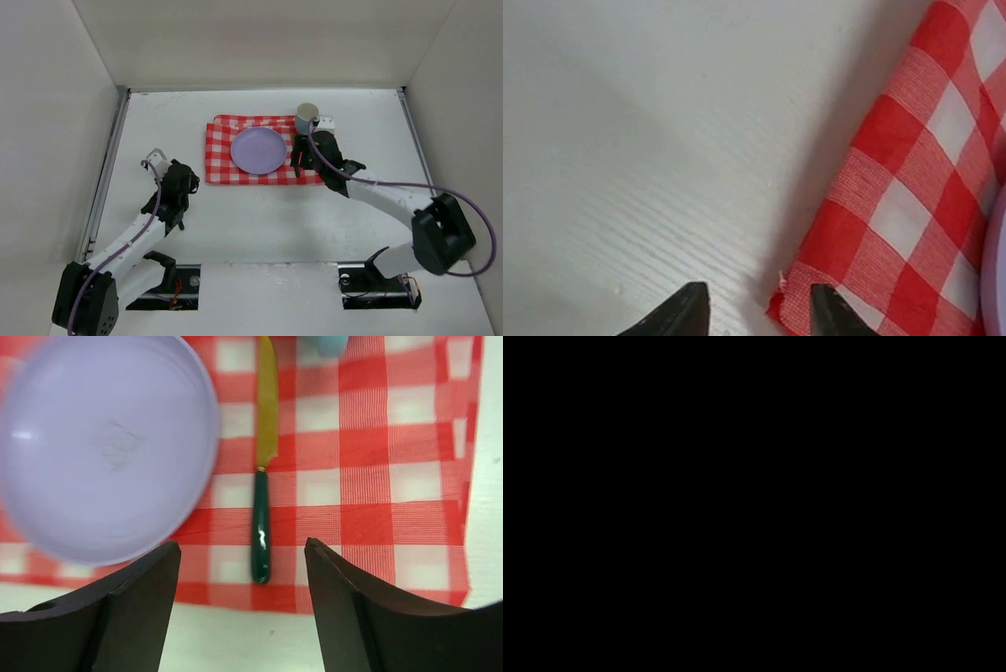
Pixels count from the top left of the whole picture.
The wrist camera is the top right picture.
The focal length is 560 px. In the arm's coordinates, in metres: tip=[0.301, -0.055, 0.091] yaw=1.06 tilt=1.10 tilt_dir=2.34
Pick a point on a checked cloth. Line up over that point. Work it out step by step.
Checked cloth: at (927, 170)
Where the gripper would land: (672, 300)
Offset right in the image: about 0.112 m
Offset up in the image: about 0.060 m
Image right, in the arm's axes = (cos(yaw), sin(yaw)) = (cos(1.06), sin(1.06)) = (0.489, 0.872)
Image up, in the arm's axes = (-sin(yaw), cos(yaw)) = (-0.872, 0.489)
Move = offset right * image right + offset up * image up = 0.112 * (0.489, 0.872) + 0.060 * (-0.872, 0.489) = (0.002, 0.127) m
Goal = tip + move = (0.301, -0.055) + (0.002, 0.127) = (0.303, 0.072) m
Distance to move = sqrt(0.002^2 + 0.127^2) = 0.127 m
Lined up to begin with (within 0.02 m)? 0.127 >= 0.02, so no
